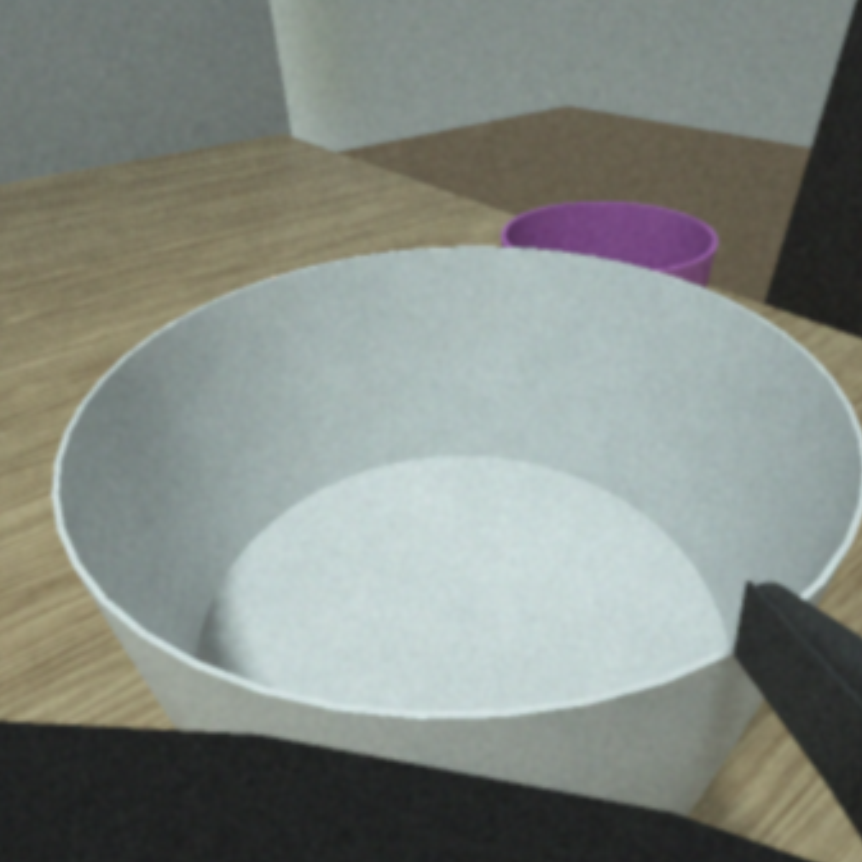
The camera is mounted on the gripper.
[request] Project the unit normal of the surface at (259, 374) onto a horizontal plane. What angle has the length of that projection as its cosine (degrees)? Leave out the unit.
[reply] 1
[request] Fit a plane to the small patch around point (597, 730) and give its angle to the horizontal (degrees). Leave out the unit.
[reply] 90
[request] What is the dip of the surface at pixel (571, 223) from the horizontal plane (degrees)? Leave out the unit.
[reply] 90
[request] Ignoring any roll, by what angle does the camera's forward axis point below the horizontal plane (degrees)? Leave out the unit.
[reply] 35
